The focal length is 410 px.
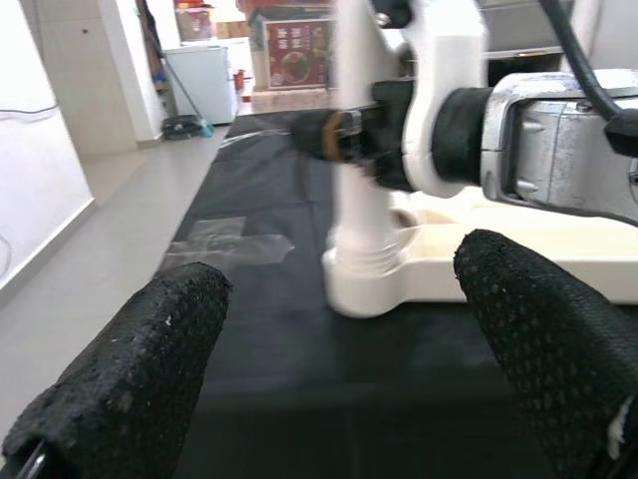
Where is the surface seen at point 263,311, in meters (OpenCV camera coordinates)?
(-0.041, 0.052, 0.285)

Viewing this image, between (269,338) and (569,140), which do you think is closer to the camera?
(569,140)

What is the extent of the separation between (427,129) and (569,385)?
0.132m

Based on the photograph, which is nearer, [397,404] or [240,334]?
[397,404]

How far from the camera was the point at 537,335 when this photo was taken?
0.230 ft

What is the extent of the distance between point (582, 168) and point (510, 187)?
26 mm

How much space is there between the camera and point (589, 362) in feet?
0.196

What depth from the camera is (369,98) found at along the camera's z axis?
0.701 ft

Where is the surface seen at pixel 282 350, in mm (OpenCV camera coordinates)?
(-24, 69, 251)

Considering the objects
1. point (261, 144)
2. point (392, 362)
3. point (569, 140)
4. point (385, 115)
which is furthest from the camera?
point (261, 144)

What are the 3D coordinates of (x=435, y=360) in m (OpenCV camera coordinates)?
(0.066, 0.071, 0.236)

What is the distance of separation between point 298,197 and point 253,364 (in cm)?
25.3

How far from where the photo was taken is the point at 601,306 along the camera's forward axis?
0.214ft

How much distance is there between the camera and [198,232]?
40.7 cm

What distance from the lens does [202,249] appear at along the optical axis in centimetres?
37.2

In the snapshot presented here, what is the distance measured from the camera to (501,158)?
0.159m

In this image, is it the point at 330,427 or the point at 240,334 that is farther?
the point at 240,334

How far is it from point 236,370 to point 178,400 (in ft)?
0.575

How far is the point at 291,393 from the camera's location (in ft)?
0.737

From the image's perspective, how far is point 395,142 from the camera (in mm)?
189

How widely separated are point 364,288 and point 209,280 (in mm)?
190

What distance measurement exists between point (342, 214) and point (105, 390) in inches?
8.81

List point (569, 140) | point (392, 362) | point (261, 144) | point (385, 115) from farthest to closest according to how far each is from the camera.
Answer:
point (261, 144) → point (392, 362) → point (385, 115) → point (569, 140)
